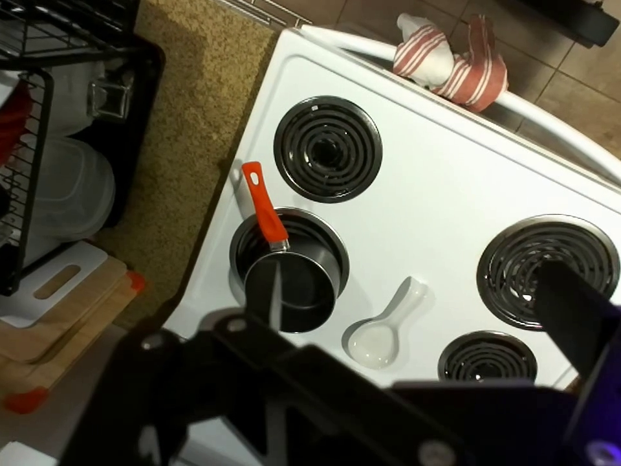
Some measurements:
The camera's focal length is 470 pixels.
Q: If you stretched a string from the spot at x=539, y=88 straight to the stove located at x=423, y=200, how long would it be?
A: Best guess: 98.0 centimetres.
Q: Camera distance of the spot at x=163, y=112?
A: Roughly 87.6 centimetres.
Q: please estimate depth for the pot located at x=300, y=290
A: The camera is 91.7 centimetres from the pot located at x=300, y=290.
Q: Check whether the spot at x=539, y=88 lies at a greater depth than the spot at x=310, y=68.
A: Yes.
